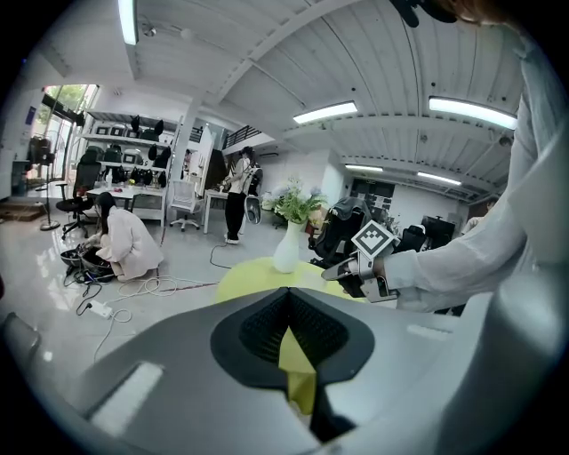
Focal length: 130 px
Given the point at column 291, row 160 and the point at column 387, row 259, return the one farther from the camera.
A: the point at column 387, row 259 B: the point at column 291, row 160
B
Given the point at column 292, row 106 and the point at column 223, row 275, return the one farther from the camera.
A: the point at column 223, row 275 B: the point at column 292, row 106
B
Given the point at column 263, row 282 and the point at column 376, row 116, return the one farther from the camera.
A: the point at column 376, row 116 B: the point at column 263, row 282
A
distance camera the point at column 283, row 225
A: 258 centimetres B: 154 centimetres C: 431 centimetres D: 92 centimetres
C
